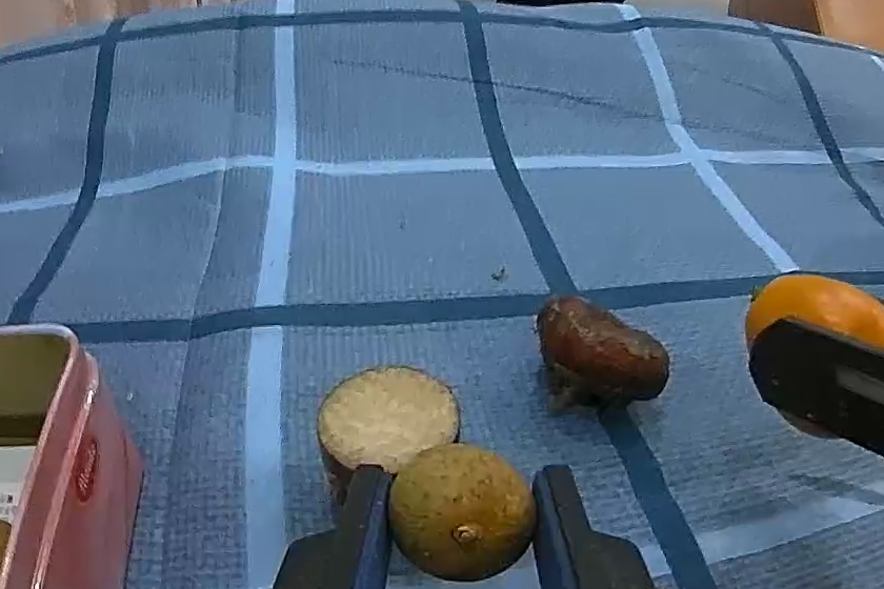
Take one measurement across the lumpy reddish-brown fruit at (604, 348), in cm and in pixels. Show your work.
Physical size ≈ 3.4 cm
Endpoints: (542, 358), (659, 341)
Apparent size = √((659 − 542)² + (358 − 341)²) = 118 px
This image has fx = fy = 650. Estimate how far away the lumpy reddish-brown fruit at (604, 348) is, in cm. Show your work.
Distance from the camera = focal length × physical size ÷ apparent size = 650 × 3.4 ÷ 118 = 18.7 cm
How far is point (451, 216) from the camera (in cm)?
26.7
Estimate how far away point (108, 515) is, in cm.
13.6
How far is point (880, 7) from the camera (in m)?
1.03
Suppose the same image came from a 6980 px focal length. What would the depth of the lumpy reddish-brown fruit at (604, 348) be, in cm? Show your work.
Distance from the camera = focal length × physical size ÷ apparent size = 6980 × 3.4 ÷ 118 = 201.1 cm
